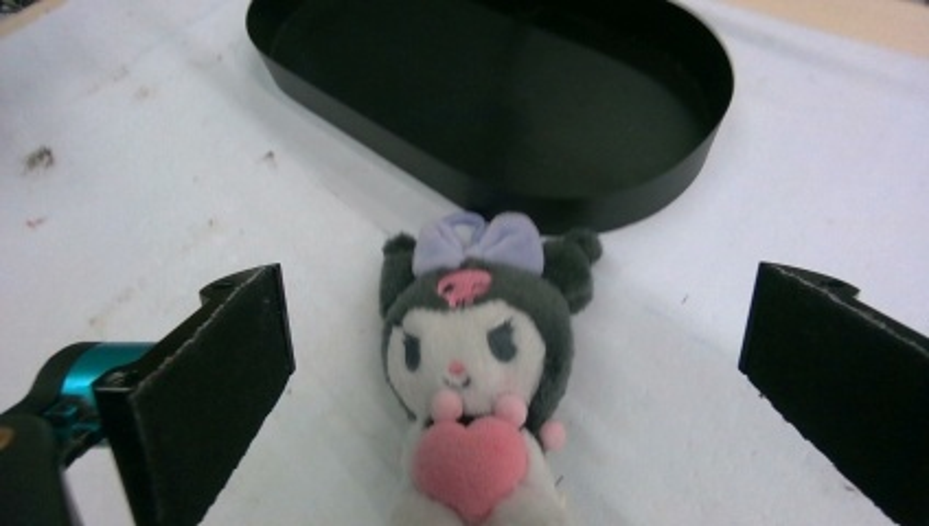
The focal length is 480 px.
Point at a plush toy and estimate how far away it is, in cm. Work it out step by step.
Location: (485, 288)
Edges: (386, 369), (568, 369)
Span in the image = 568 - 386 = 182 px
Physical span ≈ 5.8 cm
Distance = focal length * physical span / span in the image = 480 * 5.8 / 182 = 15.3 cm
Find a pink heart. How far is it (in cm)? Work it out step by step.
Location: (472, 459)
Edges: (425, 432), (513, 486)
Span in the image = sqrt((513 - 425)^2 + (486 - 432)^2) = 103 px
Physical span ≈ 2.7 cm
Distance = focal length * physical span / span in the image = 480 * 2.7 / 103 = 12.6 cm
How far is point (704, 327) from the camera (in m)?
0.186
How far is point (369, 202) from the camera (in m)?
0.240
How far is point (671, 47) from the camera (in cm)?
25.1
